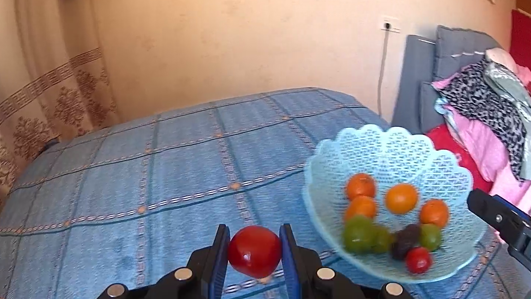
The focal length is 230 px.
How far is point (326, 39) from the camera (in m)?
0.988
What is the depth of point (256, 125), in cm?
40.1
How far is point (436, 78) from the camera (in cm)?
103.3
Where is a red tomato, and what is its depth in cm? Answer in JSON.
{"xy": [254, 251], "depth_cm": 10.6}
